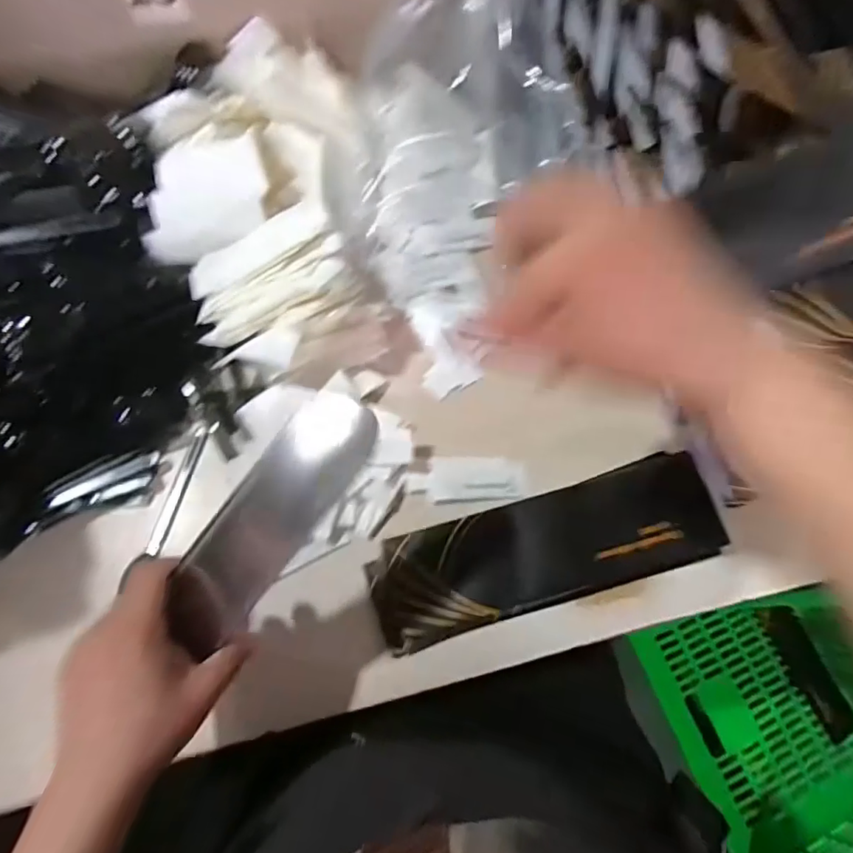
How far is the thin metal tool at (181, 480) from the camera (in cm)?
49.1
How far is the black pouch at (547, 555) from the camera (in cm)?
45.6
